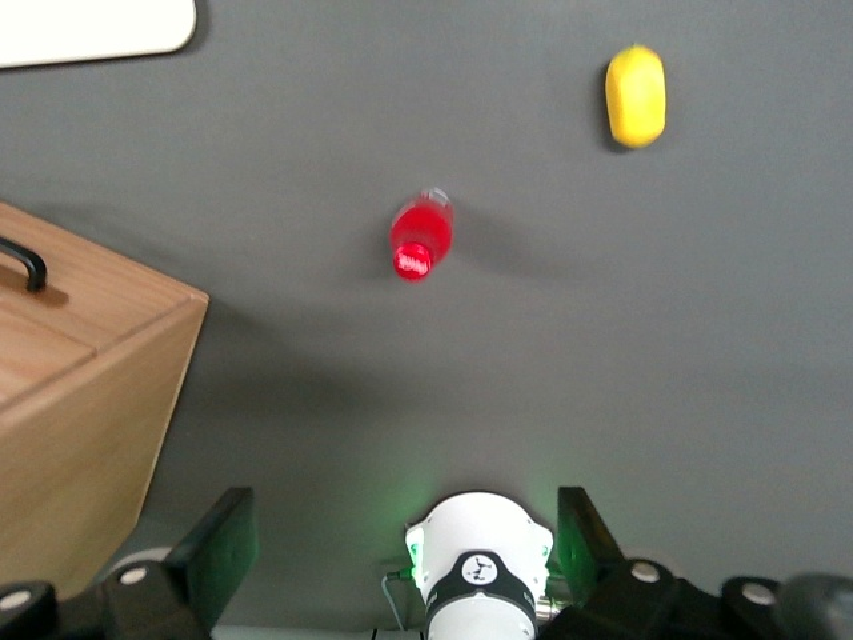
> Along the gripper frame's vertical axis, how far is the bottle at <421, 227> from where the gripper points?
93 millimeters up
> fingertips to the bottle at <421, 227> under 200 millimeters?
nope
